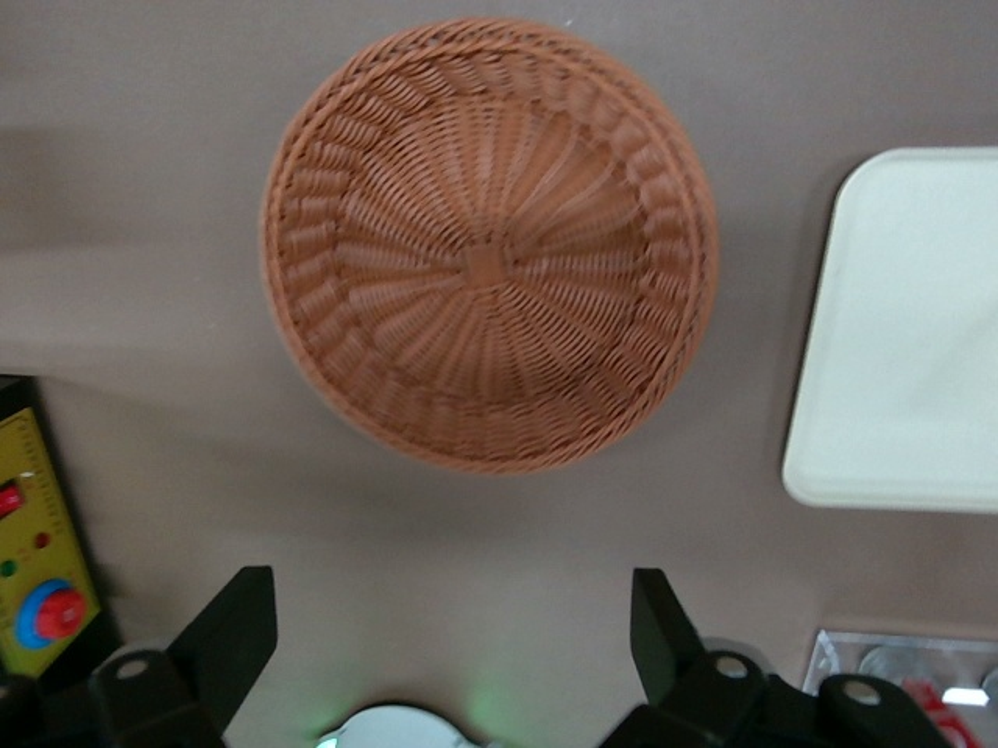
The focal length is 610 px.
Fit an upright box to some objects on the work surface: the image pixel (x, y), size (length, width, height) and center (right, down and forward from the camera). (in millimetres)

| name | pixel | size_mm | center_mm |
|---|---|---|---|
| brown wicker basket | [490, 245] | [281, 278, 59] | [-8, -72, 411] |

